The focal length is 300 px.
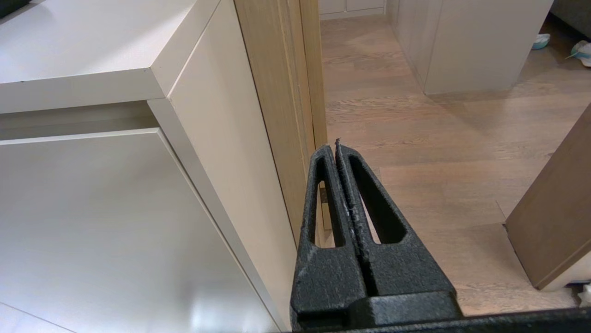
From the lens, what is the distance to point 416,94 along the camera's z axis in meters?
1.577

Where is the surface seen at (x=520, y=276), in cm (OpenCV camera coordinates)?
(69.7, 33.9, 90.5)

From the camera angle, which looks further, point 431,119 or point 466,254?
point 431,119

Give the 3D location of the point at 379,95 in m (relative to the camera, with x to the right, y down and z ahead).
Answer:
(0.447, -0.389, 1.598)

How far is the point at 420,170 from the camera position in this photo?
4.020 feet

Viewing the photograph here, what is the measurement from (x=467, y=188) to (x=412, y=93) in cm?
64.9

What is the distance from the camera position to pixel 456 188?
1145 mm

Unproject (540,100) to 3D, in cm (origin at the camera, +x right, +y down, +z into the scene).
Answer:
(122.3, -33.9, 145.4)

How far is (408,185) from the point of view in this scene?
1.179 metres

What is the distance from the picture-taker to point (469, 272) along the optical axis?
0.923m

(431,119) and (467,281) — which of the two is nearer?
(467,281)

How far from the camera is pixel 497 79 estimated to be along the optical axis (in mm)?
1488

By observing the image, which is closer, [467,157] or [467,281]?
[467,281]

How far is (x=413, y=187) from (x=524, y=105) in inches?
32.17

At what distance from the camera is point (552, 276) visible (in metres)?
0.782

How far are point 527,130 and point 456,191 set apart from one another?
21.06 inches

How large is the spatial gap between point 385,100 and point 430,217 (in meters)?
0.732

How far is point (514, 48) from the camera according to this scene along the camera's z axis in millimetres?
1335

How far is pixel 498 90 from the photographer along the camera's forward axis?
1.535 m

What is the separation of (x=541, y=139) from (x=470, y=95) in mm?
395

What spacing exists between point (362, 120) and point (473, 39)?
610 mm
